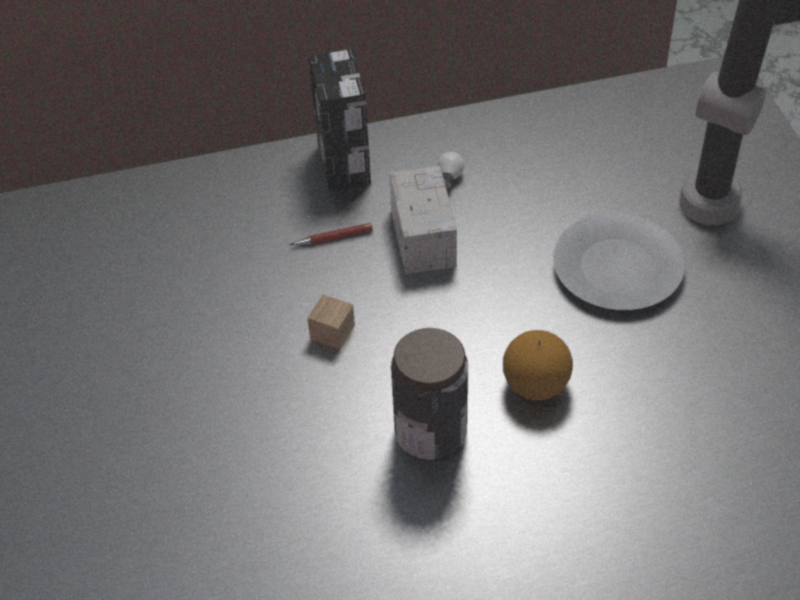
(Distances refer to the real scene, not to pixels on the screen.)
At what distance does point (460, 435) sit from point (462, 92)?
35.49 inches

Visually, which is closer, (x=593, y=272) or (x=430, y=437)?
(x=430, y=437)

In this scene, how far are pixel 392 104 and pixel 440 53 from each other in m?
0.124

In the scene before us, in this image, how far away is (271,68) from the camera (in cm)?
210.1

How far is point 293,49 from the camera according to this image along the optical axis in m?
2.083

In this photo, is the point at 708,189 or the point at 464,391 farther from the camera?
the point at 708,189

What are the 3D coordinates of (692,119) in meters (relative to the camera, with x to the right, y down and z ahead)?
(0.420, -0.259, 1.874)

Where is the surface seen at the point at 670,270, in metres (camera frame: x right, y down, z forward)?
(0.347, -0.038, 1.673)

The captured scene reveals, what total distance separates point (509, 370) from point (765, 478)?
31.4 cm

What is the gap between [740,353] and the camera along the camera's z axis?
1.599m

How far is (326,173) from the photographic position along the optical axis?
178.8 centimetres

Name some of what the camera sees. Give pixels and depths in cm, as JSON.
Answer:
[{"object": "plate", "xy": [619, 261], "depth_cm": 169.7}, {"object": "box", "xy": [340, 119], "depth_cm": 170.6}]

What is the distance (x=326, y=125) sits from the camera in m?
1.709

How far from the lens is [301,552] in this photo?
144.0cm

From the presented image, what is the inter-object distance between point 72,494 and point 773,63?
2.146 m

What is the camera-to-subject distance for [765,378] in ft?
5.164

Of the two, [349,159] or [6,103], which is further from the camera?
[6,103]

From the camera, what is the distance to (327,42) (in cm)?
208.9
